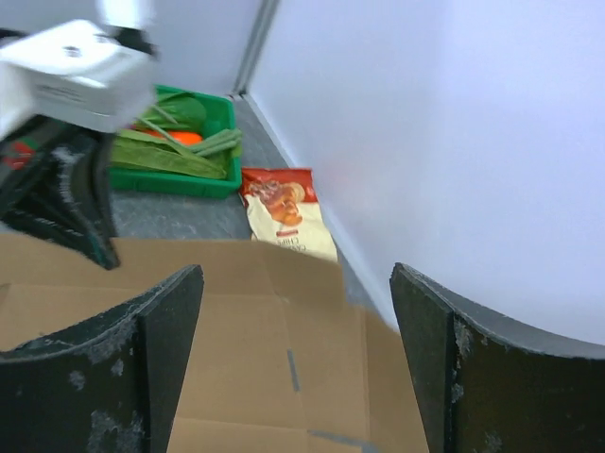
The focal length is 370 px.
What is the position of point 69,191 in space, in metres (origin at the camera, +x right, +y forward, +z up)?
(-0.135, 0.214, 0.021)

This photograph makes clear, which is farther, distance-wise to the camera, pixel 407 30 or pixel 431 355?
pixel 407 30

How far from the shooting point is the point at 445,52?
561 millimetres

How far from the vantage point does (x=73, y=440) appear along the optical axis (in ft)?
0.22

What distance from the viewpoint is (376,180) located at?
72.2cm

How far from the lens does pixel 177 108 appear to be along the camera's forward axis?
0.72 metres

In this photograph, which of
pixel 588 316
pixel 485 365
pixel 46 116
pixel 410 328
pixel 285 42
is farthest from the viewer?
pixel 285 42

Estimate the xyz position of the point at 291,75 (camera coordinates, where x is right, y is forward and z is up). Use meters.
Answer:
(-0.021, 0.833, 0.344)

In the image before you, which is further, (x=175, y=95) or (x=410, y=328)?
(x=175, y=95)

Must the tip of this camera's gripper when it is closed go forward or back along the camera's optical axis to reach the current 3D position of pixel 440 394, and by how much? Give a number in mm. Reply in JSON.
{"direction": "back", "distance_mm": 50}

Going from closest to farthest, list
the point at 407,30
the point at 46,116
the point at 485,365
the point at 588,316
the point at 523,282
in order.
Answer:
the point at 485,365, the point at 46,116, the point at 588,316, the point at 523,282, the point at 407,30

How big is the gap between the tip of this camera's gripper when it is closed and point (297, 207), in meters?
0.62

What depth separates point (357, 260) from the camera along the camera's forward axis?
0.80m

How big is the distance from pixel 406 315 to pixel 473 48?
539mm

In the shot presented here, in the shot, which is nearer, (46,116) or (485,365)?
(485,365)

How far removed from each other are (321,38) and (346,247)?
1.427ft

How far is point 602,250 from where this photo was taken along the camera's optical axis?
47.0 cm

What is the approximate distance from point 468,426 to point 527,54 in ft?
1.81

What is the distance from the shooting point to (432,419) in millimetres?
106

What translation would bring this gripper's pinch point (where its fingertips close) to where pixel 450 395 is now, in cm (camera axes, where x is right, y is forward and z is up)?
(4.0, -5.7, -2.4)

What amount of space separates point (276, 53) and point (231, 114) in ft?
0.65

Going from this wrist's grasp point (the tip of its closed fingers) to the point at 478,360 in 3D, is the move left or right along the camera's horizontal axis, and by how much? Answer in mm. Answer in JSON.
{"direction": "right", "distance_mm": 40}

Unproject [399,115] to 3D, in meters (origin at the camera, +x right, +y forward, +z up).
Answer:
(0.174, 0.650, 0.197)

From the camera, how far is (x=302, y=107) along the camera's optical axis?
83.1 cm

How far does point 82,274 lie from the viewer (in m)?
0.30

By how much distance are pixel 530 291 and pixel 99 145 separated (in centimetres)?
58.9

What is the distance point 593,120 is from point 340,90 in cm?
42.5
